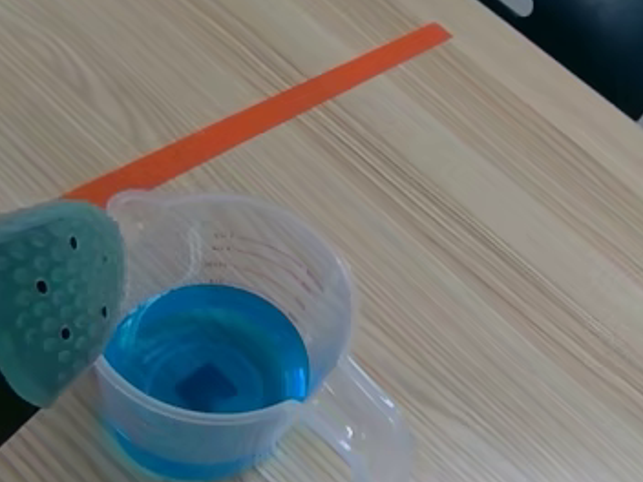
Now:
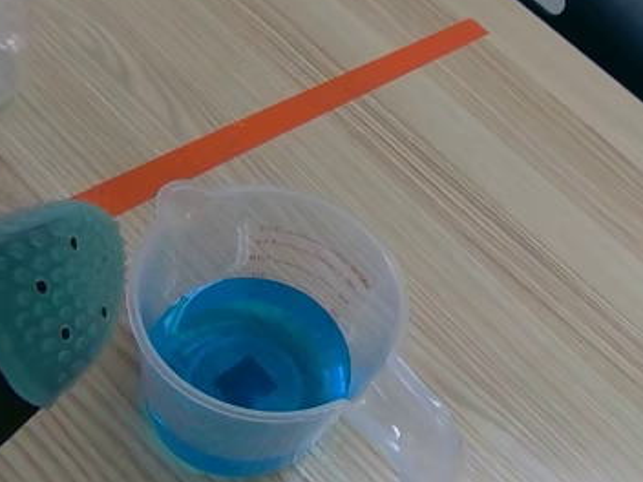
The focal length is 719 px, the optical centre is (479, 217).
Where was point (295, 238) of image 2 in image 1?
[249, 244]
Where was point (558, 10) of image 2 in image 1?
[526, 12]
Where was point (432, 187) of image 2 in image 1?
[395, 190]
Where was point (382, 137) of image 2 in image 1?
[345, 143]
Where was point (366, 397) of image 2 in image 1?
[318, 397]
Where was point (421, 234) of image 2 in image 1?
[384, 237]
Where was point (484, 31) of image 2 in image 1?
[448, 35]
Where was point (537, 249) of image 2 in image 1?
[501, 248]
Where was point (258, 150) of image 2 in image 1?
[220, 159]
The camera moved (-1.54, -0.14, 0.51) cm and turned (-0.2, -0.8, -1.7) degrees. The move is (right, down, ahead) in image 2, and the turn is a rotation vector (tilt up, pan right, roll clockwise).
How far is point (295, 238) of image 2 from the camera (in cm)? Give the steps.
In image 1: (249, 244)
Lens distortion: small
Without the rotation = (249, 244) rotated by (0.2, 0.8, 1.7) degrees = (259, 235)
Parallax in x = 259 − 295 = -36 px
Pixels from centre = 259 − 479 = -220 px
Depth = (focal length × move right − pixels from centre × move ahead) / parallax = (719 × (-1.54) − (-220) × 0.51) / (-36) = (-1107.26 − (-112.2)) / (-36) = -995.06 / (-36) = 27.6 cm
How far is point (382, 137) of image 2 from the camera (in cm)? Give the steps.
In image 1: (345, 143)
Lens distortion: small
Without the rotation = (345, 143) rotated by (0.2, 0.8, 1.7) degrees = (358, 137)
Parallax in x = 358 − 382 = -24 px
Pixels from centre = 358 − 479 = -121 px
Depth = (focal length × move right − pixels from centre × move ahead) / parallax = (719 × (-1.54) − (-121) × 0.51) / (-24) = (-1107.26 − (-61.71)) / (-24) = -1045.55 / (-24) = 43.6 cm
